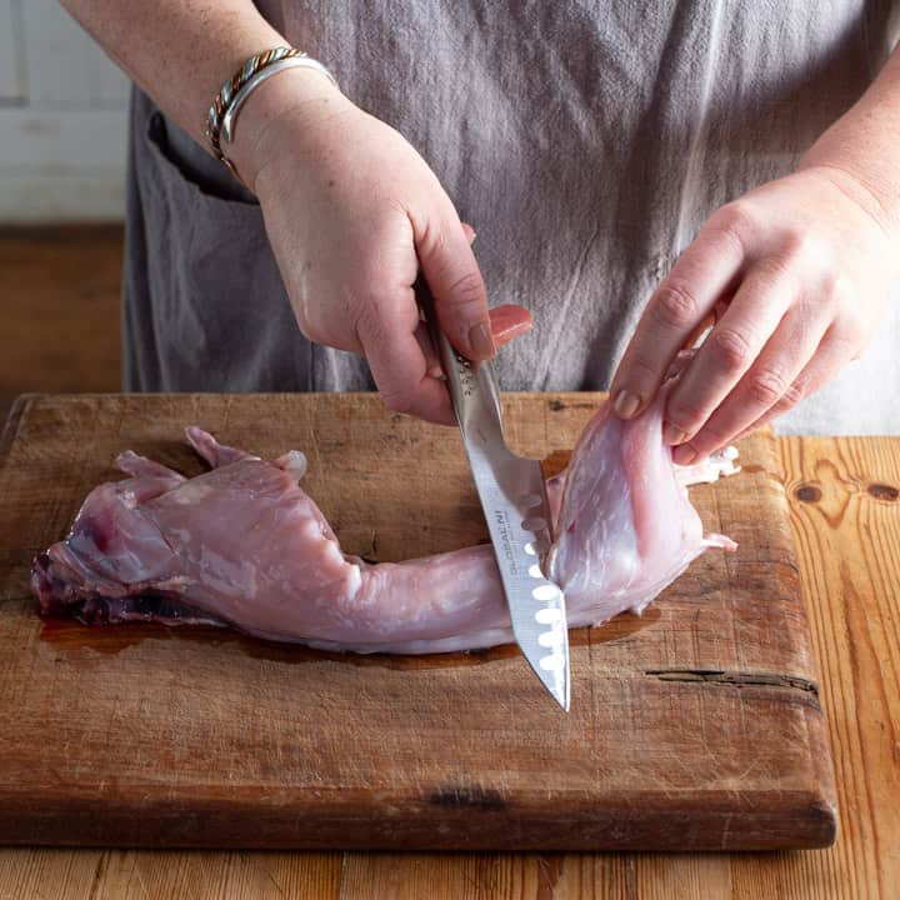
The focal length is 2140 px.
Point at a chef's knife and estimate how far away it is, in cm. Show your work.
Location: (510, 510)
Edge pixels: (420, 278), (566, 709)
Size in pixels = √((566 - 420)² + (709 - 278)²) = 455 px
Physical size ≈ 21.3 cm
Depth = focal length × physical size / size in pixels = 2140 × 21.3 / 455 = 100.2 cm
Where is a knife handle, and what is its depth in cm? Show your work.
Location: (463, 374)
Edge pixels: (416, 279), (501, 440)
Size in pixels = √((501 - 416)² + (440 - 279)²) = 182 px
Physical size ≈ 8.5 cm
Depth = focal length × physical size / size in pixels = 2140 × 8.5 / 182 = 99.9 cm
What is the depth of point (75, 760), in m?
0.94
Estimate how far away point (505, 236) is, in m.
1.12
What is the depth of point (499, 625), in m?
1.00
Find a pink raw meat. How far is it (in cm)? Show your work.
Location: (351, 598)
Edge pixels: (36, 568), (726, 538)
Size in pixels = √((726 - 36)² + (568 - 538)²) = 691 px
Physical size ≈ 32.8 cm
Depth = focal length × physical size / size in pixels = 2140 × 32.8 / 691 = 101.6 cm
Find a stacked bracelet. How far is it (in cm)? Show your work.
Location: (243, 91)
Edge pixels: (206, 138), (295, 48)
Size in pixels = √((295 - 206)² + (138 - 48)²) = 127 px
Physical size ≈ 6.0 cm
Depth = focal length × physical size / size in pixels = 2140 × 6.0 / 127 = 101.1 cm
